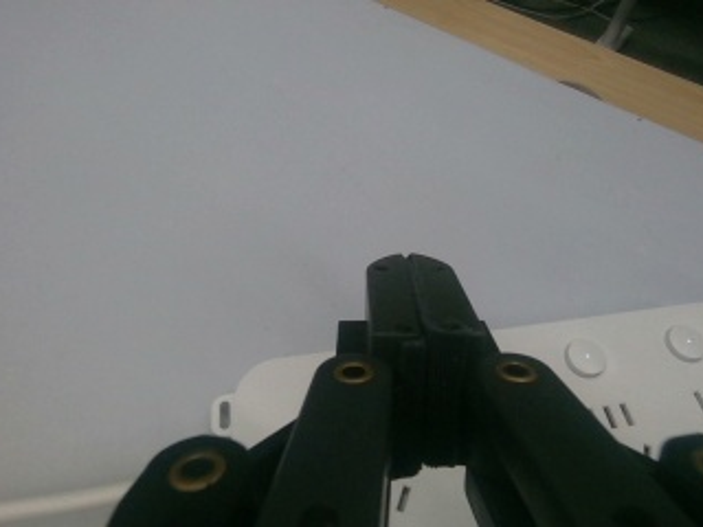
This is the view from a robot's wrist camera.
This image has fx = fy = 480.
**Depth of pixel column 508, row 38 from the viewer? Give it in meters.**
0.364 metres.

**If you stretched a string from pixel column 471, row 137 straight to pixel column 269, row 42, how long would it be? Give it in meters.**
0.159 metres.

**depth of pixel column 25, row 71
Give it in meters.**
0.306 metres.

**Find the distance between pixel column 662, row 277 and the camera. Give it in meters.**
0.237 metres.

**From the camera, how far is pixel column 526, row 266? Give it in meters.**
0.237 metres.

